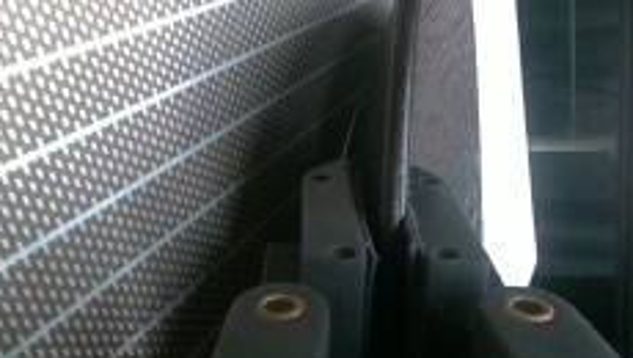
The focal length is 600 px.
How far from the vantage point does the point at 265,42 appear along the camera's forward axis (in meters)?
0.144

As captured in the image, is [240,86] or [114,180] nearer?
[114,180]

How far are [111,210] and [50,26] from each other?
3.2 centimetres

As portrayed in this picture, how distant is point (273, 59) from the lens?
0.147 m

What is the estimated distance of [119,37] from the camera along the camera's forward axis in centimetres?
10.5

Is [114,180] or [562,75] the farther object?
[562,75]

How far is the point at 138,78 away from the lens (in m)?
0.109

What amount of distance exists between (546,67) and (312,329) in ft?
5.896

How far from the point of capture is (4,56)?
8.7 centimetres

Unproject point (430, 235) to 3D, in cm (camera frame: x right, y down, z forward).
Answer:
(1.7, 0.8, 8.7)

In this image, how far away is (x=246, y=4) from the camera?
0.137 m

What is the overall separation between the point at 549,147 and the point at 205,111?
1614 mm

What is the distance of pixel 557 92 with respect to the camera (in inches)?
67.10

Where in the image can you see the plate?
[433, 92]

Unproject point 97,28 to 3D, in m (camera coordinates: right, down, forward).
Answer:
(-0.037, -0.025, 0.101)

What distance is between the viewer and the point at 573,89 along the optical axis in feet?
5.537

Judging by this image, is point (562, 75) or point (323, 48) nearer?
point (323, 48)
